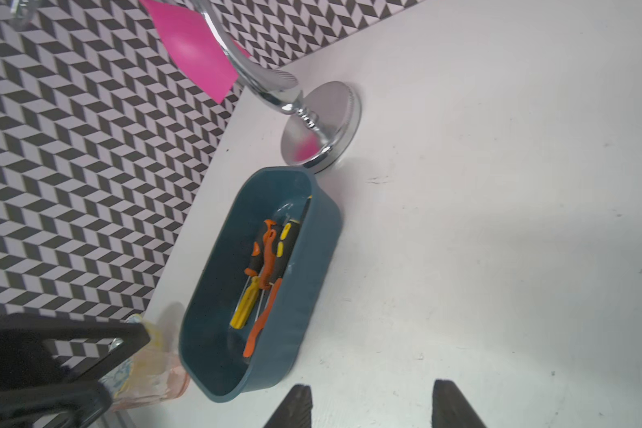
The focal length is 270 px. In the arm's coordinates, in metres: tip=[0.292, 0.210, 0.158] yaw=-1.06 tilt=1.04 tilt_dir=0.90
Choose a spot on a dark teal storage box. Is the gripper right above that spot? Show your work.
Dark teal storage box: at (273, 195)
Going straight down, the gripper lands at: (466, 387)
Error right in the image ≈ -0.218 m
Error up in the image ≈ 0.224 m
Image right, in the arm's axes = (cos(yaw), sin(yaw)) = (cos(-1.06), sin(-1.06)) = (0.489, -0.872)
Image up, in the arm's axes = (-sin(yaw), cos(yaw)) = (0.872, 0.489)
Move = error right * image right + error up * image up = -0.218 * (0.489, -0.872) + 0.224 * (0.872, 0.489) = (0.089, 0.300) m
Target = tip + move = (0.292, 0.210) + (0.089, 0.300) = (0.381, 0.510) m
Length of the move = sqrt(0.089^2 + 0.300^2) = 0.313 m
Lined up (within 0.02 m)? 0.313 >= 0.02, so no
